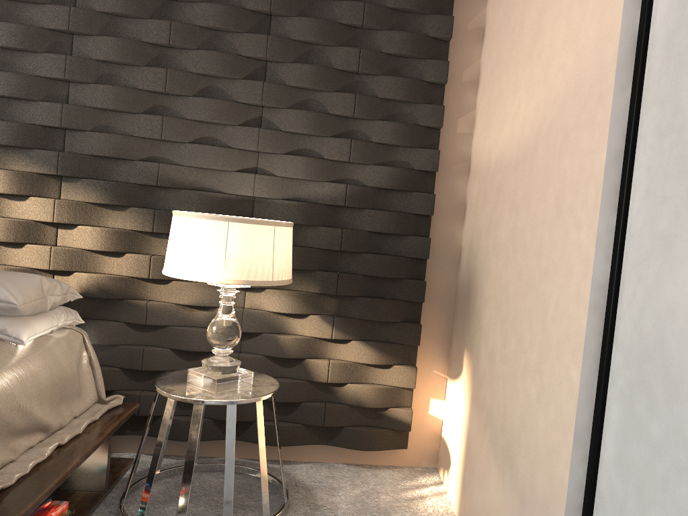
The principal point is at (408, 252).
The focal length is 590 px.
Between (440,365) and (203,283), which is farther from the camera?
(440,365)

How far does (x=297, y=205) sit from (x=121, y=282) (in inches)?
32.2

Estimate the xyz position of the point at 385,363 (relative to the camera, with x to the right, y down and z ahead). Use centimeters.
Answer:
(-11, 51, 269)

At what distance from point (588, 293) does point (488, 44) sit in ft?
5.37

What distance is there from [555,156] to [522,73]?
54 centimetres

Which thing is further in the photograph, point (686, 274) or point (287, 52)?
point (287, 52)

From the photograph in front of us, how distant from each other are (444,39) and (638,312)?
185cm

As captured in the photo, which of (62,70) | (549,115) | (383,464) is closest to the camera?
(549,115)

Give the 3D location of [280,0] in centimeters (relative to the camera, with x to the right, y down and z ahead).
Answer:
(-55, -108, 254)

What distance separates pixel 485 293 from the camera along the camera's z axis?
2.25 metres

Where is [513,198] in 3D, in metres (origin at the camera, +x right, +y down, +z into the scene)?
(0.35, -0.18, 2.00)

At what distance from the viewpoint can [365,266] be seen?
266cm

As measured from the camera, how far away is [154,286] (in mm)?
2576

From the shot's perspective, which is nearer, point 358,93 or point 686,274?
point 686,274

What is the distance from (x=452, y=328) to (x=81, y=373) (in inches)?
62.1

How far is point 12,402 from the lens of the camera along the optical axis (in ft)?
5.93

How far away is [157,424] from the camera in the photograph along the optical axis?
2591 mm

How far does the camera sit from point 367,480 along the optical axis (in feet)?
8.58

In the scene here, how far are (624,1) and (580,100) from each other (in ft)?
0.85

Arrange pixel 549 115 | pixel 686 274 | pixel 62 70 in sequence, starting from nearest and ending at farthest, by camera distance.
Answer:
pixel 686 274 < pixel 549 115 < pixel 62 70

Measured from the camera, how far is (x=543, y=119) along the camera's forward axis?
5.82 feet

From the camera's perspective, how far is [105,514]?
2113 mm

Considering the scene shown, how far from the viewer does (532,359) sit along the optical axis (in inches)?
65.5
